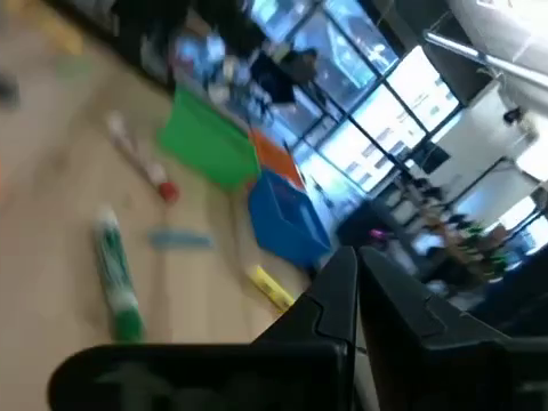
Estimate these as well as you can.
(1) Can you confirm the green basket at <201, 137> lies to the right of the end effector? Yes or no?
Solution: no
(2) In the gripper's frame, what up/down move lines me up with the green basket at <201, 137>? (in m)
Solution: 0.040 metres down
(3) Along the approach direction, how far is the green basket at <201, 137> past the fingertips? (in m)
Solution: around 0.407 metres
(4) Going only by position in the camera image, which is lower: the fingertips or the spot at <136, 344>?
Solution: the spot at <136, 344>
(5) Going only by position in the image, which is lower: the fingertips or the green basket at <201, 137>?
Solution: the fingertips
